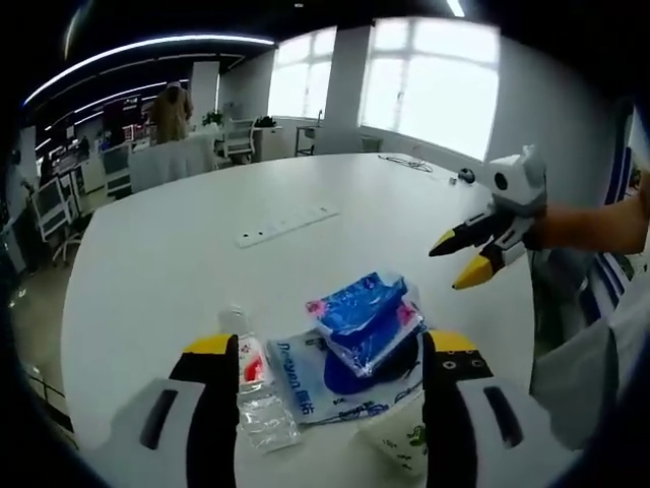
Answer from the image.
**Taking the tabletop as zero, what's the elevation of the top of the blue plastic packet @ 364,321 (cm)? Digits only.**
6.6

